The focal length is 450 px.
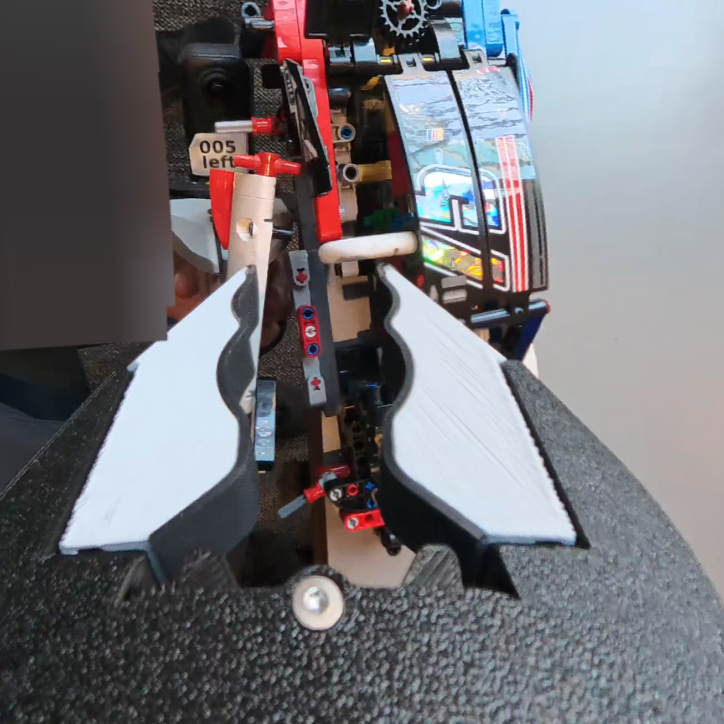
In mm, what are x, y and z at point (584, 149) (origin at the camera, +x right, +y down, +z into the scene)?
(121, -119, 247)

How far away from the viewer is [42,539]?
6.1 centimetres

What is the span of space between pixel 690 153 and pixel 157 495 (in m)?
0.336

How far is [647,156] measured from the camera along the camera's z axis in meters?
0.261

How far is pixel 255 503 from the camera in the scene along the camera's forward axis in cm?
8.1

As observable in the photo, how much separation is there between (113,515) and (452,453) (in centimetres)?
5.3

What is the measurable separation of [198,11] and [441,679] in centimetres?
99.7

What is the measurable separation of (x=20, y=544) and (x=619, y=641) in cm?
7.7

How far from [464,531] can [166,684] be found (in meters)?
0.041

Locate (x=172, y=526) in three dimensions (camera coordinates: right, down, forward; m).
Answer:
(-0.027, 0.023, 0.064)

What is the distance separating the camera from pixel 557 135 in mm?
240

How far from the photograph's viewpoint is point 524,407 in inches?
3.49

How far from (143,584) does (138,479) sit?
1.6cm

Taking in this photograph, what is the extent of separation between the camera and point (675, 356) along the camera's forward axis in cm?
29.4

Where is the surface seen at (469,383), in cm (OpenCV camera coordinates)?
(2.1, 0.3, 9.3)

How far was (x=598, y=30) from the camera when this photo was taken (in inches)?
9.30

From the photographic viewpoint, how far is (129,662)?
0.157ft

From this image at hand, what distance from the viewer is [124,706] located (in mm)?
45
